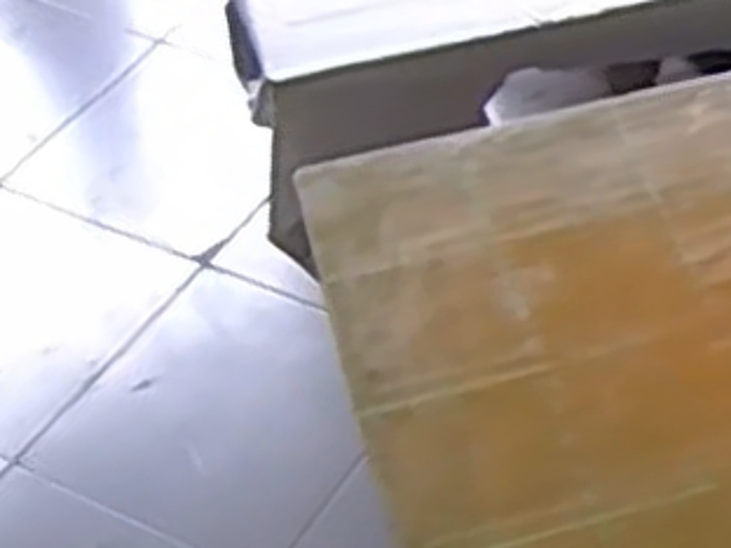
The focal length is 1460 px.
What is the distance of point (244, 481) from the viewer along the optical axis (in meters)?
2.110

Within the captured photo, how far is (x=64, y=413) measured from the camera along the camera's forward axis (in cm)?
222.4

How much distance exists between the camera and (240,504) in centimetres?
210.1

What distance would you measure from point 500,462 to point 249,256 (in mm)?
1720

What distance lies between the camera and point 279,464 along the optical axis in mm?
2128

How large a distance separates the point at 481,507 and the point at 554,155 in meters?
0.263

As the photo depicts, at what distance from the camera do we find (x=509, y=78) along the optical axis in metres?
1.057

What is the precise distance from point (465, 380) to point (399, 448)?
0.054 metres

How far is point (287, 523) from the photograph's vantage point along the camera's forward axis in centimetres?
209.2

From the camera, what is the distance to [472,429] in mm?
763

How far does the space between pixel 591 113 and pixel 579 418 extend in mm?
249

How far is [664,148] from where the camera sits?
35.31 inches

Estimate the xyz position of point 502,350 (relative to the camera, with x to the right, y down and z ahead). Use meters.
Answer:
(0.075, 0.042, 0.797)

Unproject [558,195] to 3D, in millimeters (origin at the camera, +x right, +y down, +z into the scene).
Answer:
(116, -47, 868)

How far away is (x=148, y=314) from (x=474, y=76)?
137.3 centimetres

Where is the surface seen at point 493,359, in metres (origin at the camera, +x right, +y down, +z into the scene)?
(0.070, 0.046, 0.793)

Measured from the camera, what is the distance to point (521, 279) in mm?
830
